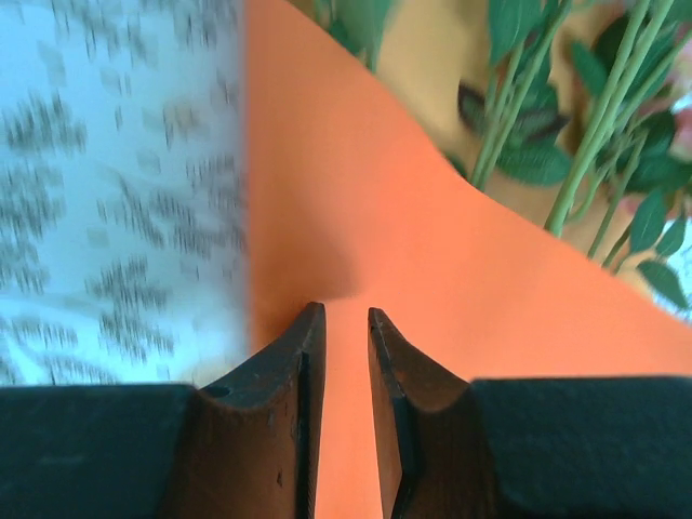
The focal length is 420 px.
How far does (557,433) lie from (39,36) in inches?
5.51

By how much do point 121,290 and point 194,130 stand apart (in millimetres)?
55

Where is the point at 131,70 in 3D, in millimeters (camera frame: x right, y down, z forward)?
(-61, -55, 121)

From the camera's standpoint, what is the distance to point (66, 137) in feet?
0.378

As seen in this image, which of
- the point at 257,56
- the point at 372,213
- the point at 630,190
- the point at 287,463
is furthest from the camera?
the point at 630,190

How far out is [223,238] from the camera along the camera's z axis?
14.7 cm

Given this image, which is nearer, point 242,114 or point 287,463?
point 287,463

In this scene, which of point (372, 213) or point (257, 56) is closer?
point (257, 56)

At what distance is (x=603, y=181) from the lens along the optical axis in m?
0.264

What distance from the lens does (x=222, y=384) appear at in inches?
3.13

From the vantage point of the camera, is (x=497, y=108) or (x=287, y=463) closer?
(x=287, y=463)

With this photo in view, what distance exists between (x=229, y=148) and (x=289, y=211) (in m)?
0.030

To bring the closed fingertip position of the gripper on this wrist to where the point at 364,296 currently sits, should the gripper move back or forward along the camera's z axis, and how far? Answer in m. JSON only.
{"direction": "forward", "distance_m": 0.026}

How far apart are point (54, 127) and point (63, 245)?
0.107 ft

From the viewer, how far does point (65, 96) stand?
0.371ft

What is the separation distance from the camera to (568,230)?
10.25 inches

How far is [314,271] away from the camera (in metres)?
0.164

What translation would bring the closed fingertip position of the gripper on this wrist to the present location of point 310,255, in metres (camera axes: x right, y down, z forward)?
(-0.013, -0.021, 0.012)

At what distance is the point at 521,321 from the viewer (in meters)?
0.210

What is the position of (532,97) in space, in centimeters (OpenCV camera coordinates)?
(9.0, -7.7, 19.9)

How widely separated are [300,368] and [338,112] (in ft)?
0.333

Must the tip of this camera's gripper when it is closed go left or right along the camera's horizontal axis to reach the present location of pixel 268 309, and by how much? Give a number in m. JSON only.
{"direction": "left", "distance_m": 0.029}

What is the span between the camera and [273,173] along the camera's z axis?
15.0 cm

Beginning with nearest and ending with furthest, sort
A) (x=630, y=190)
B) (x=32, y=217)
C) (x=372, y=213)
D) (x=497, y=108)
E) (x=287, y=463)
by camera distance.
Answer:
(x=287, y=463) → (x=32, y=217) → (x=372, y=213) → (x=497, y=108) → (x=630, y=190)

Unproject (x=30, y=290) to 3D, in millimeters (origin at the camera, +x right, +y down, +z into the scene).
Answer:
(-88, 8, 118)

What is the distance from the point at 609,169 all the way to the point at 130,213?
26.7cm

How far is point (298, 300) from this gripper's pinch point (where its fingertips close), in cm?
2.3
